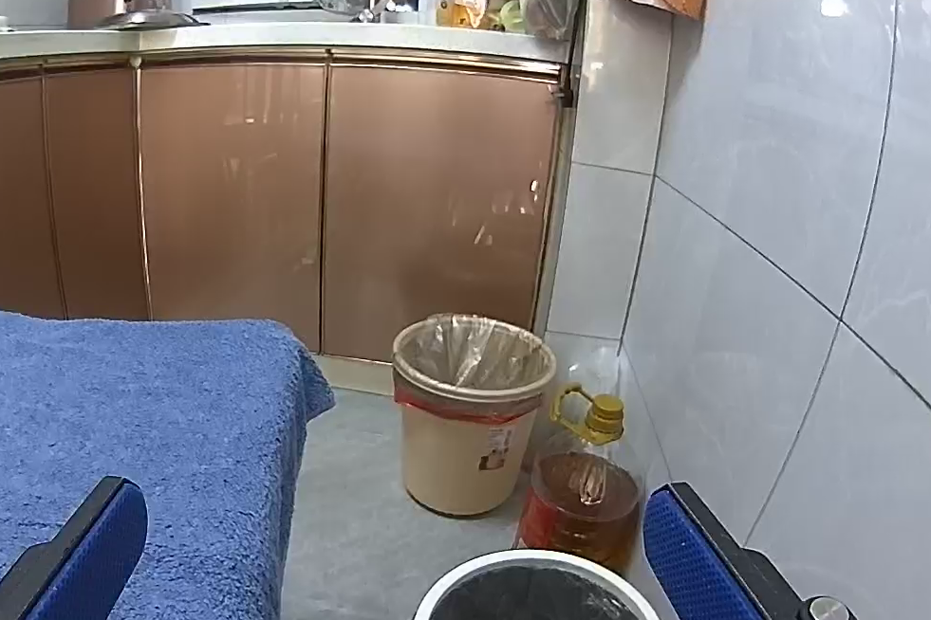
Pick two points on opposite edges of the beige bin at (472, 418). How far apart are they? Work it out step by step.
Real size ≈ 36.3 cm
Edge pixels: (422, 506), (488, 317)
Size in the image = sqrt((488 - 422)^2 + (506 - 317)^2) = 200 px
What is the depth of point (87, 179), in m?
1.051
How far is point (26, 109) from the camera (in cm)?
83.0
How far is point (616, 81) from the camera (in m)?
0.824
